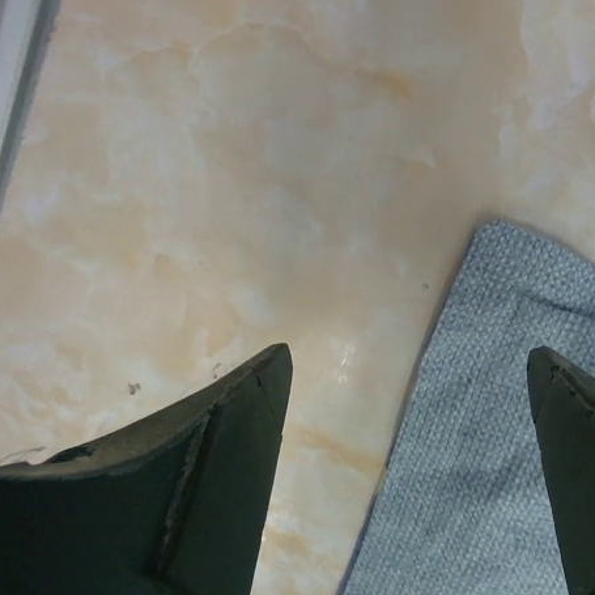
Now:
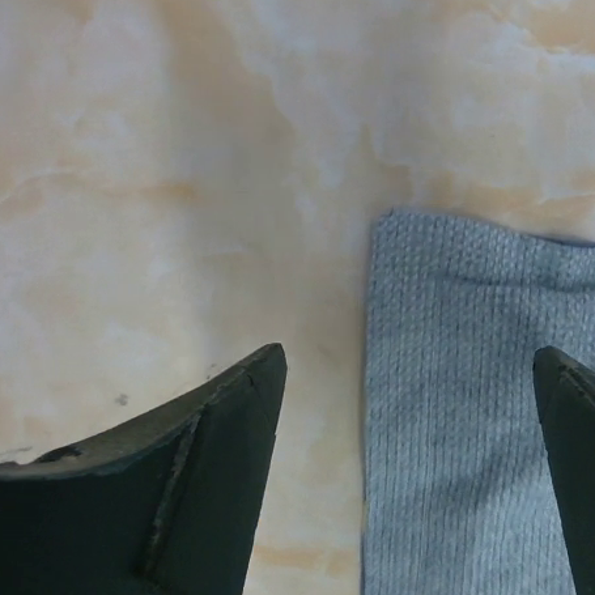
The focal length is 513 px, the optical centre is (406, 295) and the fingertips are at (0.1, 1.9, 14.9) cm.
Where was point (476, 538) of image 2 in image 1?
[481, 522]
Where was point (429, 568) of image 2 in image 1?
[430, 535]
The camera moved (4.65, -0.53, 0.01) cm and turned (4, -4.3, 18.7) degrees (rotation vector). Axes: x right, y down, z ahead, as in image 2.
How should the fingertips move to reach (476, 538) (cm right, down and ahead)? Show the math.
Match in image 1: (481, 522)
Lens distortion: small
With the camera's turn undone = (481, 522) rotated by (-4, 4.3, -18.7) degrees = (602, 526)
Parallax in x = 602 − 476 = 126 px
Pixels from centre = 602 − 406 = 196 px
Depth = (focal length × move right − pixels from centre × move ahead) ÷ parallax = (513 × 4.65 − 196 × 0.01) ÷ 126 = (2385.45 − 1.96) ÷ 126 = 2383.49 ÷ 126 = 18.9 cm
Right of the camera = (x − centre x) × depth ÷ focal length = (476 − 406) × 18.9 ÷ 513 = 2.6 cm
Down from the camera = (y − centre y) × depth ÷ focal length = (538 − 295) × 18.9 ÷ 513 = 9.0 cm
From the fingertips = (right, down, depth) − fingertips = (2.6, 9.0, 18.9) − (0.1, 1.9, 14.9) = (2.5, 7.1, 4.0) cm
Between the fingers? no
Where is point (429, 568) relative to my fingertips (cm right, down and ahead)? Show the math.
Match in image 1: (430, 535)
Lens distortion: small
With the camera's turn undone = (430, 535) rotated by (-4, 4.3, -18.7) degrees = (555, 555)
Parallax in x = 555 − 429 = 126 px
Pixels from centre = 555 − 406 = 149 px
Depth = (focal length × move right − pixels from centre × move ahead) ÷ parallax = (513 × 4.65 − 149 × 0.01) ÷ 126 = (2385.45 − 1.49) ÷ 126 = 2383.96 ÷ 126 = 18.9 cm
Right of the camera = (x − centre x) × depth ÷ focal length = (429 − 406) × 18.9 ÷ 513 = 0.8 cm
Down from the camera = (y − centre y) × depth ÷ focal length = (568 − 295) × 18.9 ÷ 513 = 10.1 cm
From the fingertips = (right, down, depth) − fingertips = (0.8, 10.1, 18.9) − (0.1, 1.9, 14.9) = (0.7, 8.2, 4.0) cm
Between the fingers? no
